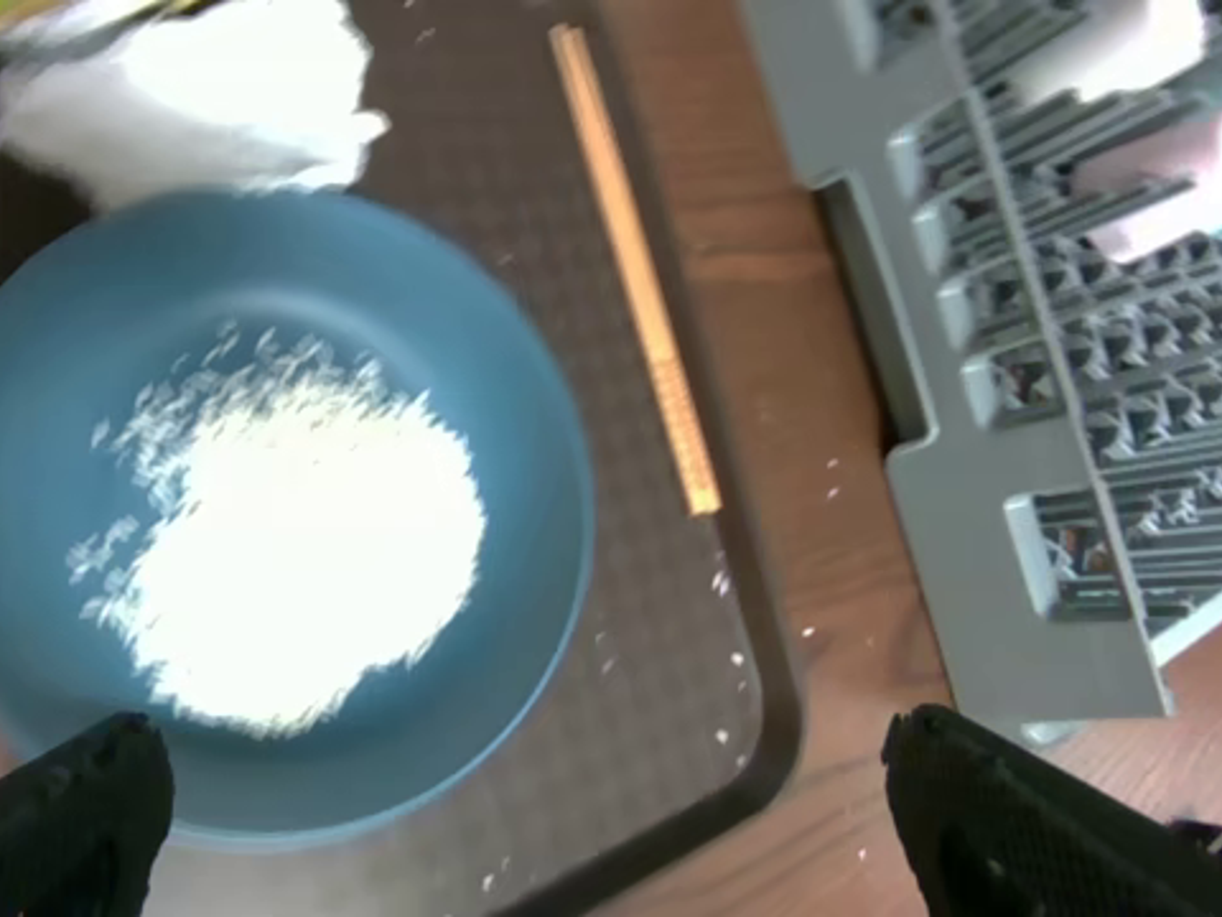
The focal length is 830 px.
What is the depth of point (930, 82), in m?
0.39
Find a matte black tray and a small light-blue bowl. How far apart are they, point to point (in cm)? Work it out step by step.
Matte black tray: pixel (650, 752), depth: about 34.8 cm
Small light-blue bowl: pixel (316, 266), depth: about 29.0 cm
Offset in the image plane: about 22.9 cm
Depth offset = 34.8 - 29.0 = 5.8 cm
Distance = sqrt(offset in the image plane^2 + depth offset^2) = sqrt(22.9^2 + 5.8^2) = 23.6 cm
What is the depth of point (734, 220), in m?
0.43
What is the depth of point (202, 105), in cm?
27.2
